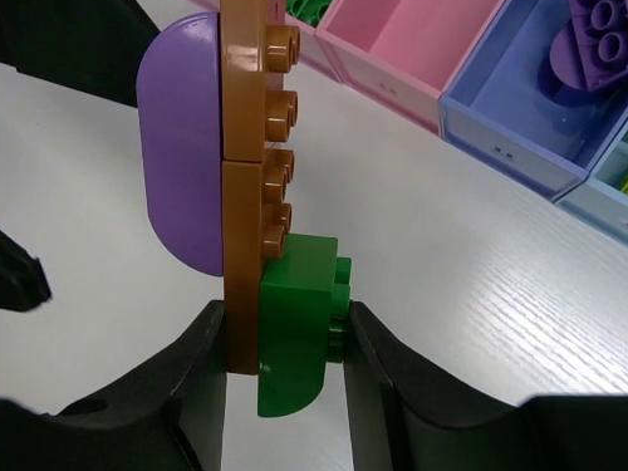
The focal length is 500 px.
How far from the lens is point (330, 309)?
128 mm

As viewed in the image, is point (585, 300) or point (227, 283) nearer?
point (227, 283)

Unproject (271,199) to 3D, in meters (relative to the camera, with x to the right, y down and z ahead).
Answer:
(-0.010, -0.009, 0.120)

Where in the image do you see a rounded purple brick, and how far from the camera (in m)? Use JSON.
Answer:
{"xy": [181, 157], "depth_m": 0.113}

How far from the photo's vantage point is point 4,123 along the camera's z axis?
0.402 metres

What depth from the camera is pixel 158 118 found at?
11.0 centimetres

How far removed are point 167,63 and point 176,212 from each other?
1.38 inches

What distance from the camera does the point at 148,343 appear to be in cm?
34.9

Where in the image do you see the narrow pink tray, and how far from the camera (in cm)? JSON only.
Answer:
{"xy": [426, 6], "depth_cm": 31.3}

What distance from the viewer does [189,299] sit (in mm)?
344

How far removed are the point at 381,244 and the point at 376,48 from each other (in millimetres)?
126

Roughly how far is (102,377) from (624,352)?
0.340 m

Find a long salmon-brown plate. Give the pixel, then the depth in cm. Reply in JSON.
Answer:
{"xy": [248, 119], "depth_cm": 10.8}

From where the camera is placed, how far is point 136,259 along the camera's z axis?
35.8cm

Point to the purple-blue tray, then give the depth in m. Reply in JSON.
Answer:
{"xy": [501, 133], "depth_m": 0.228}

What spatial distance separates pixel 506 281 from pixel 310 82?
178 mm

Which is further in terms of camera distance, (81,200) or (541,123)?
(81,200)

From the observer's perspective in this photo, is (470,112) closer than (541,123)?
Yes

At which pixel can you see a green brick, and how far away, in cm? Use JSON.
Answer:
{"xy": [294, 322], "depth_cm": 13.0}

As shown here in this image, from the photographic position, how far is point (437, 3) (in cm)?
31.1

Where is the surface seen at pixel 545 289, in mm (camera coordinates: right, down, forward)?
(132, 31, 286)

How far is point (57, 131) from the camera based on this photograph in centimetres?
38.6
